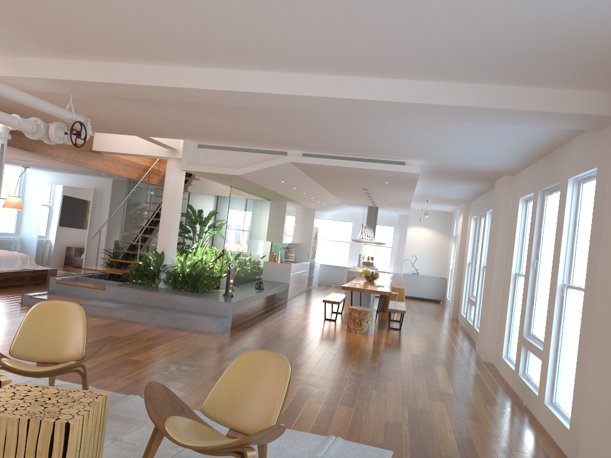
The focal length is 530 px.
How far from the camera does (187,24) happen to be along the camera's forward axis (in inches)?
136

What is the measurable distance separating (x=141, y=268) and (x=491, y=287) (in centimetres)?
571

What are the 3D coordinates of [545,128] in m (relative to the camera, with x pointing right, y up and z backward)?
(2.14, 0.90, -4.71)

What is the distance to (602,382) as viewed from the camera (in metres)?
3.38

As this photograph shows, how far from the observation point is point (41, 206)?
42.1 feet

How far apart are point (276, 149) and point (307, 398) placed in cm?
382

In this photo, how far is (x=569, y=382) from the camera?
15.0ft

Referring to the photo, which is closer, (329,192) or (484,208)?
(484,208)

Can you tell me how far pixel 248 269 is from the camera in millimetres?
11277

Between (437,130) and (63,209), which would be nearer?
(437,130)

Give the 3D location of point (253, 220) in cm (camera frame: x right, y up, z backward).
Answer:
(-111, 17, -1123)

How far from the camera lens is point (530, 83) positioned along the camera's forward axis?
3834 mm

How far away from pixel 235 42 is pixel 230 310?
16.7ft

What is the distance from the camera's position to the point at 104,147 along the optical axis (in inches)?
361

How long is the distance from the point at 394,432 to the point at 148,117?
4449 millimetres

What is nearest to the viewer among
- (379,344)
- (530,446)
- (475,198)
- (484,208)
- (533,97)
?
(533,97)

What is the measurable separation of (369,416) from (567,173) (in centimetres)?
294

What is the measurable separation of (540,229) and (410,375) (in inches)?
89.1

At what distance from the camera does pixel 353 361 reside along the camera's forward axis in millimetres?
6727

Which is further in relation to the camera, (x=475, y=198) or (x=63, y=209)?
(x=63, y=209)

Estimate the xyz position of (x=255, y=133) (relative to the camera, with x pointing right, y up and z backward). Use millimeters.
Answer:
(-628, 1186, -6595)

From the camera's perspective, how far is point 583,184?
4918mm

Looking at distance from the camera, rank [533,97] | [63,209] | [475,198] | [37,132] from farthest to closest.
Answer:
[63,209], [475,198], [37,132], [533,97]
